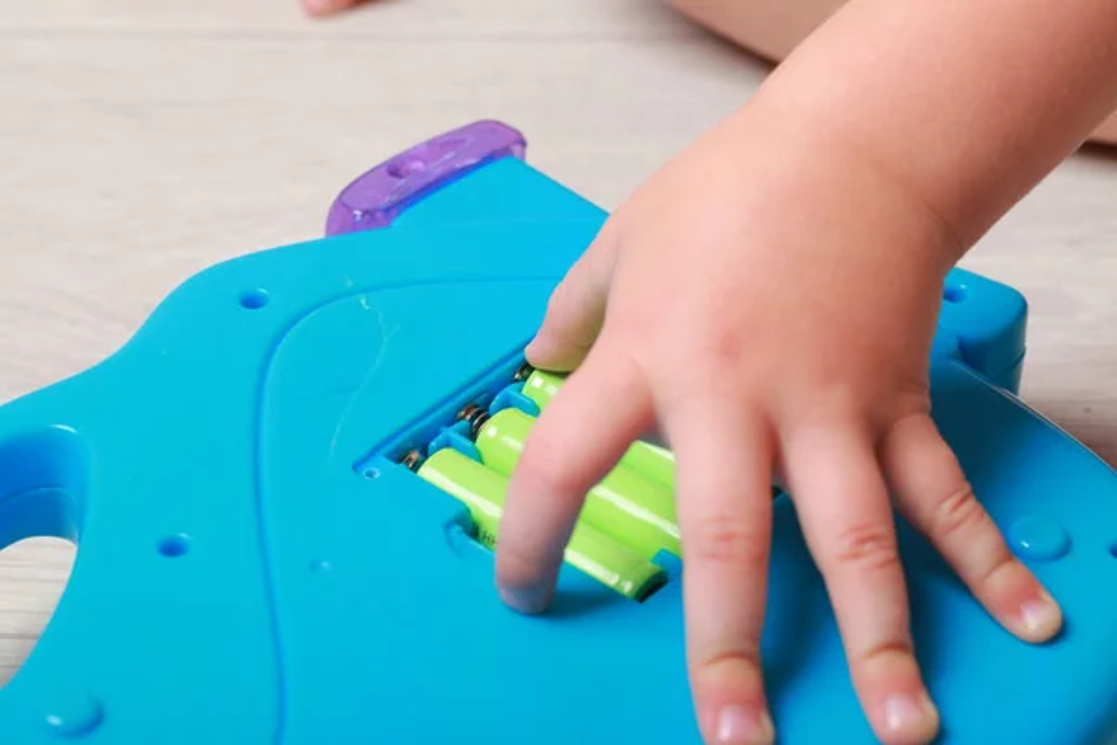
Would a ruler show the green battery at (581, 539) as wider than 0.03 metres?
no
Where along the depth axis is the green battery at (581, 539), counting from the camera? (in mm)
372
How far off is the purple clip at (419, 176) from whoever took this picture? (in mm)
460
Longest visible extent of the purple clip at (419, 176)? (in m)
0.043
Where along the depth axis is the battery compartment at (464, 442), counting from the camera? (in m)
0.392
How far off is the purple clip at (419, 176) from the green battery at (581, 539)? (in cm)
11.6
